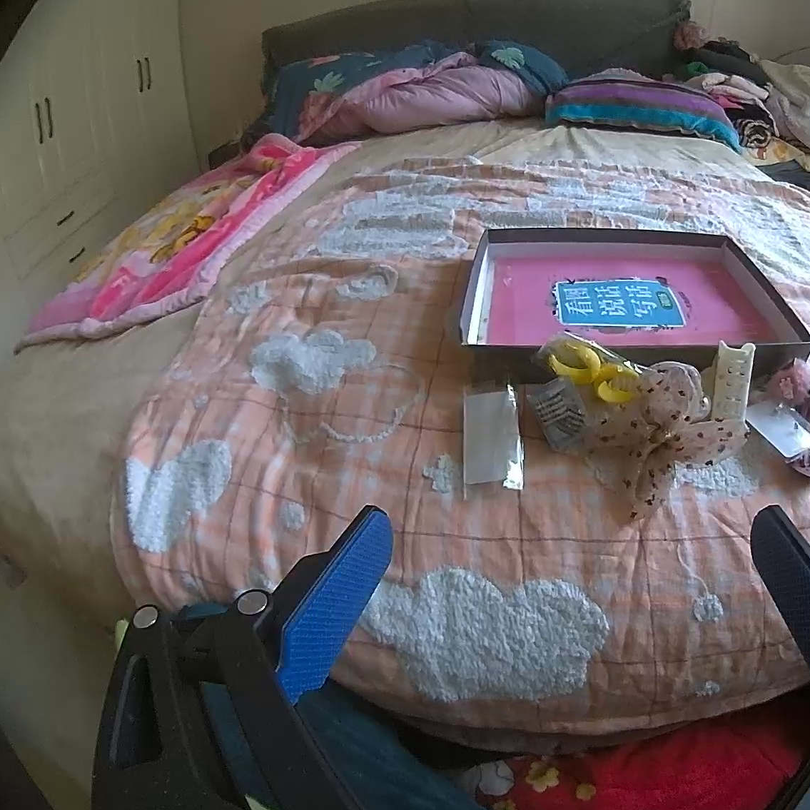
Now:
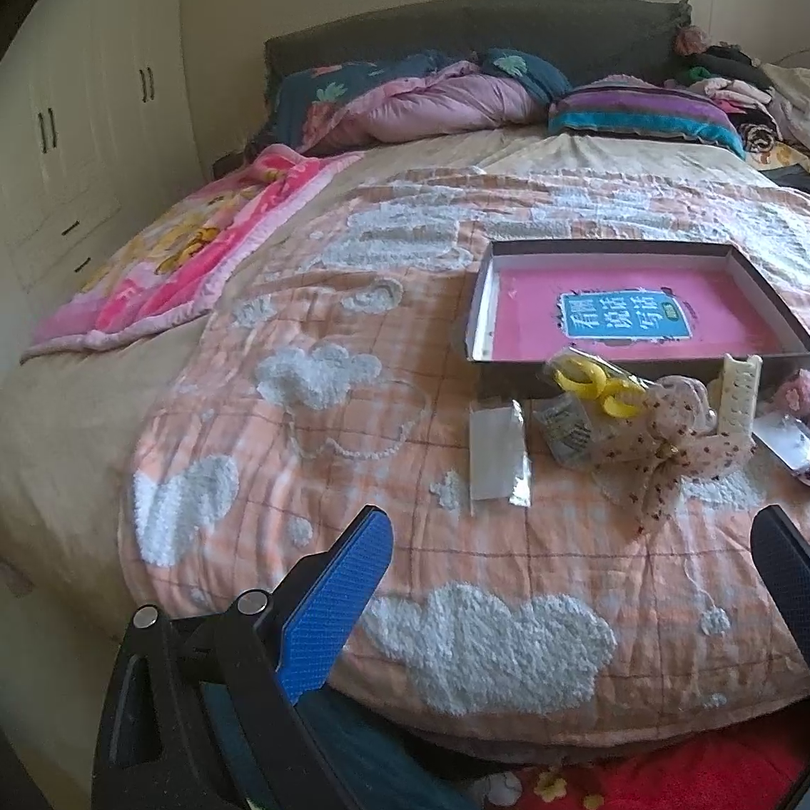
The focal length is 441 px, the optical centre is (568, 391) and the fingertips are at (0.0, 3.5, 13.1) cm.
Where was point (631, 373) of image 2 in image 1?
[626, 359]
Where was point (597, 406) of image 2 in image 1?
[591, 390]
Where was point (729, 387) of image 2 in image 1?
[723, 373]
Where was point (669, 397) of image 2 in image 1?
[663, 383]
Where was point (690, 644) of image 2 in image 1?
[683, 630]
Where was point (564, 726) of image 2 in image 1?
[556, 714]
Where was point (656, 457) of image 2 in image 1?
[649, 443]
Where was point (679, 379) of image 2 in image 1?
[674, 364]
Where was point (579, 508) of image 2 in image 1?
[572, 492]
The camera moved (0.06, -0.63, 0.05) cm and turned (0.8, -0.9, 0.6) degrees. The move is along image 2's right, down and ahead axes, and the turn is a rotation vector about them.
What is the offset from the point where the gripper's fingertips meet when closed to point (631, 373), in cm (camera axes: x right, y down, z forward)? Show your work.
Match in image 1: (626, 359)
Lens distortion: small
Corrected for the turn = (626, 359) rotated by (-0.8, 0.9, -0.6) degrees = (633, 364)
Disparity in y = 364 − 373 = -9 px, too small to triangulate
Depth by eye ≈ 33.4 cm
Right of the camera = (x − centre x) × depth / focal length = (631 − 568) × 33.4 / 441 = 4.8 cm
Down from the camera = (y − centre y) × depth / focal length = (373 − 391) × 33.4 / 441 = -1.4 cm
From the fingertips = (right, down, depth) − fingertips = (4.8, -1.4, 33.4) − (0.0, 3.5, 13.1) = (4.8, -4.9, 20.3) cm
Between the fingers? no
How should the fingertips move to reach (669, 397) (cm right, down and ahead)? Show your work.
Match in image 1: (663, 383)
Lens distortion: small
Corrected for the turn = (663, 383) rotated by (-0.8, 0.9, -0.6) degrees = (670, 388)
Disparity in y = 388 − 397 = -9 px, too small to triangulate
Depth by eye ≈ 28.5 cm
Right of the camera = (x − centre x) × depth / focal length = (669 − 568) × 28.5 / 441 = 6.5 cm
Down from the camera = (y − centre y) × depth / focal length = (397 − 391) × 28.5 / 441 = 0.4 cm
From the fingertips = (right, down, depth) − fingertips = (6.5, 0.4, 28.5) − (0.0, 3.5, 13.1) = (6.5, -3.1, 15.4) cm
Between the fingers? no
